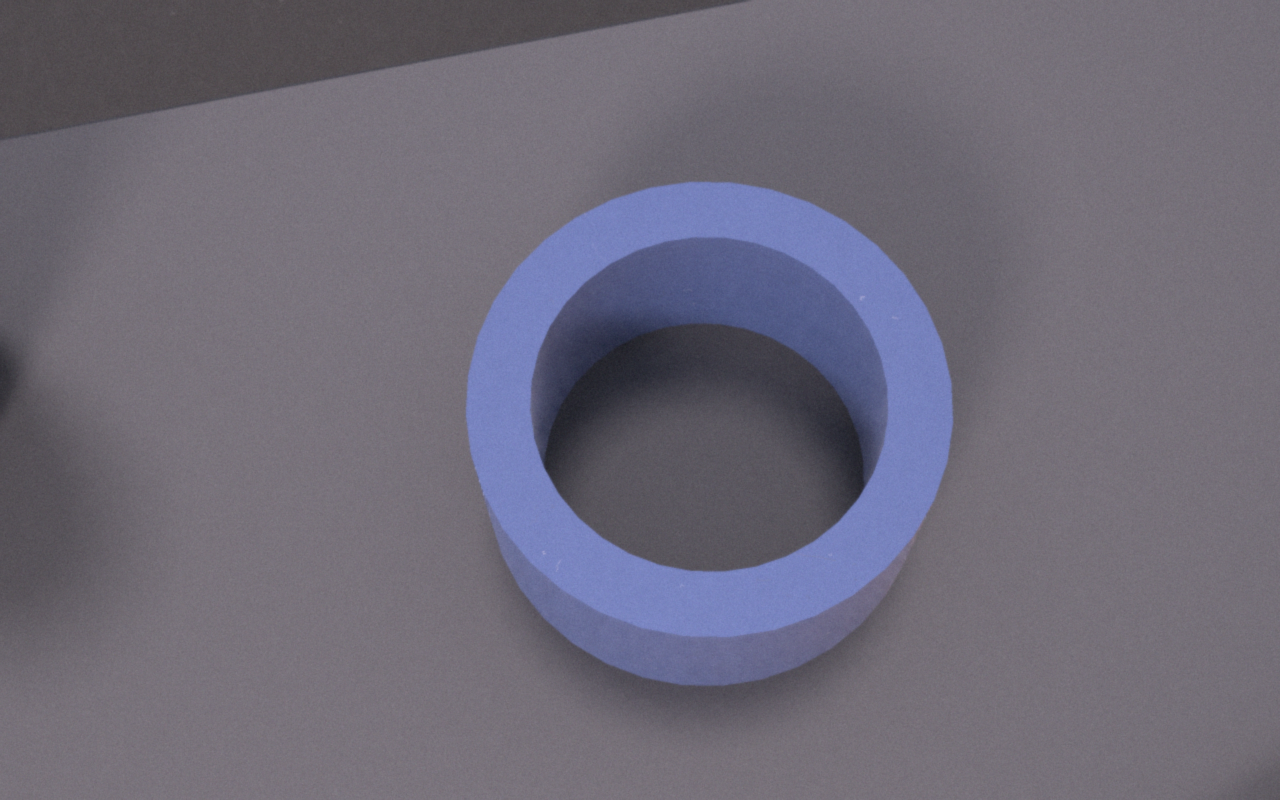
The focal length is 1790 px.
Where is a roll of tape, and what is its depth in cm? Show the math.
Pixel: (734, 282)
Edge pixels: (644, 190), (787, 670)
Size in pixels = sqrt((787 - 644)^2 + (670 - 190)^2) = 501 px
Physical size: about 11.1 cm
Depth = focal length * physical size / size in pixels = 1790 * 11.1 / 501 = 39.7 cm
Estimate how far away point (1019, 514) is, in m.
0.420
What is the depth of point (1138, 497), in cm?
42.1
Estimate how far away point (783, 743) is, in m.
0.401
